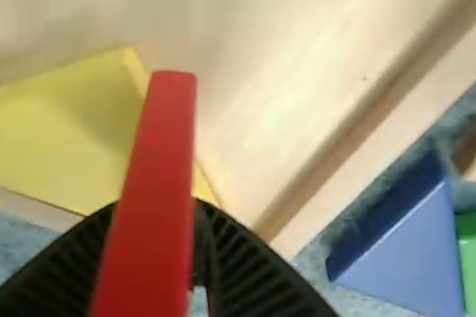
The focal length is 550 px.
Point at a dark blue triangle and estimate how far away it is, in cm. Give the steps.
Pixel: (398, 259)
Edge pixels: (331, 253), (455, 238)
Apparent size = √((455 − 331)² + (253 − 238)²) = 125 px
Physical size ≈ 3.3 cm
Depth = focal length × physical size ÷ apparent size = 550 × 3.3 ÷ 125 = 14.5 cm
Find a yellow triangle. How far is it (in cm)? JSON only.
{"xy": [48, 137], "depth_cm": 12.6}
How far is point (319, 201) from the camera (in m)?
0.13
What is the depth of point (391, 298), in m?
0.15
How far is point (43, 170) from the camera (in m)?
0.13
